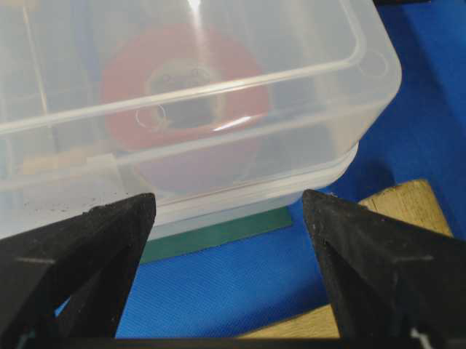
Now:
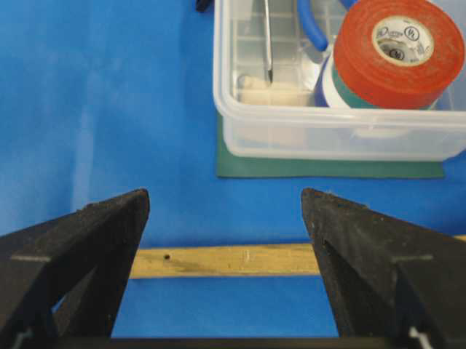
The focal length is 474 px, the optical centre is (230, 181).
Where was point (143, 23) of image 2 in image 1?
out of view
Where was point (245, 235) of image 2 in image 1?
out of view
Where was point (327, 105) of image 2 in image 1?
hidden
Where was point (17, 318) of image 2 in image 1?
on the gripper
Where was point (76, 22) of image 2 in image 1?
out of view
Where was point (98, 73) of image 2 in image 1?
out of view
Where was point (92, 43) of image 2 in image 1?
out of view
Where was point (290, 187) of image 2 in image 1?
hidden
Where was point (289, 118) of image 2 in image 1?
hidden
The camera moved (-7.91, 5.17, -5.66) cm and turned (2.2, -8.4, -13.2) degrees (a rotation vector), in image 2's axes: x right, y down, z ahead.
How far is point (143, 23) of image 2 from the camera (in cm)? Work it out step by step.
In image 1: out of view, so can't triangulate
Depth ≈ 37.3 cm
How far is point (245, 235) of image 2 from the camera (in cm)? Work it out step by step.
In image 1: out of view, so can't triangulate
Depth ≈ 31.1 cm
